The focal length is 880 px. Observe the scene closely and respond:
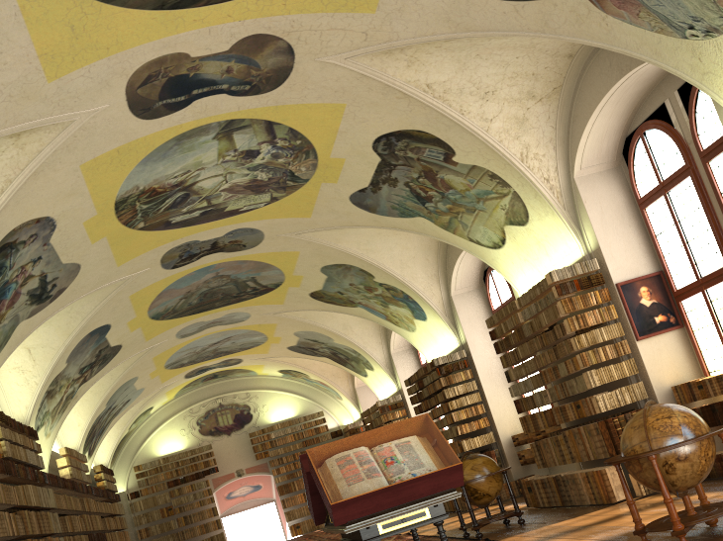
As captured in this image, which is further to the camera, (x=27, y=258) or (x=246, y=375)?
(x=246, y=375)

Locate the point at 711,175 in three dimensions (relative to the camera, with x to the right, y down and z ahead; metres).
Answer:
(5.02, -1.35, 12.93)

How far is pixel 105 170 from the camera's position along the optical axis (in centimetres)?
1375

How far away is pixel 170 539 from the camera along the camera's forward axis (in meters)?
35.6

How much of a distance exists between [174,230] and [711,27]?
1113 centimetres

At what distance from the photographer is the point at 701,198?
43.5ft

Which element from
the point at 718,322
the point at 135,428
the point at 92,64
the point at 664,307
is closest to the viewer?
the point at 92,64

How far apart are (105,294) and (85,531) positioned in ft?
25.7

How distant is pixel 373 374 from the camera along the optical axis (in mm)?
31416

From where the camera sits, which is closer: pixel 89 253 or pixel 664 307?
pixel 664 307

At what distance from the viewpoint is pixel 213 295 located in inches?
947

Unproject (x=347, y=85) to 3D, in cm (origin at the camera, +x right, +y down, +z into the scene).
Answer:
(-22, -279, 1351)

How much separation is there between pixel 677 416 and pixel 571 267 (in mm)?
6040

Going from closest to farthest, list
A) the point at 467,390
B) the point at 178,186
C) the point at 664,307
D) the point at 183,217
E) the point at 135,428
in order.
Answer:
the point at 664,307 < the point at 178,186 < the point at 183,217 < the point at 467,390 < the point at 135,428

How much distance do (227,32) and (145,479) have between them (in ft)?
92.7

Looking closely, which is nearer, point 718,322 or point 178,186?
point 718,322

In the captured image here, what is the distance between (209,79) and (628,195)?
7247 mm

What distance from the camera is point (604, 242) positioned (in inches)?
581

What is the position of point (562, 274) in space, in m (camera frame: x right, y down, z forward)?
(3.27, 0.07, 14.51)

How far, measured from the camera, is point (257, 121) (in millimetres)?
14257

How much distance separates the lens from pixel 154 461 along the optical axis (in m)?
36.3

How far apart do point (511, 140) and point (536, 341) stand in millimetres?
3634

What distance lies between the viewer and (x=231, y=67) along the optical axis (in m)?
12.4
